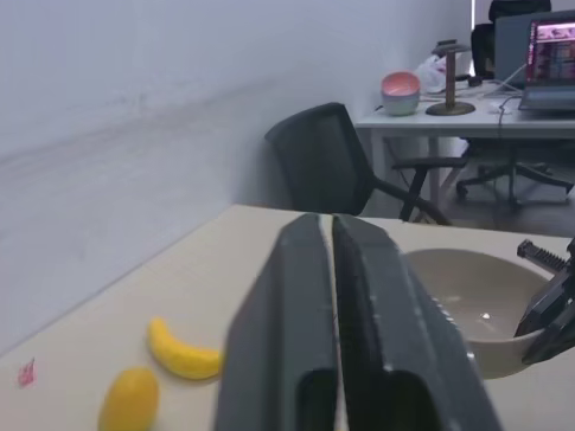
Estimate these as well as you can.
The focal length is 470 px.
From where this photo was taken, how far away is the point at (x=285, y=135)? Around 110.8cm.
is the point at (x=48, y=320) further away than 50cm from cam Yes.
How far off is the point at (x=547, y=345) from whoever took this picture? Around 30.4cm.
